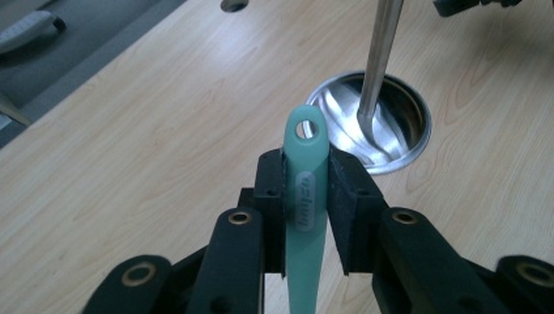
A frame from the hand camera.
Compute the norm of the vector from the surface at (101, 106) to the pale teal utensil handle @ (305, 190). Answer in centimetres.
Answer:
40.9
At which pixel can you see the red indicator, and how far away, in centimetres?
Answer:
can't see any red indicator
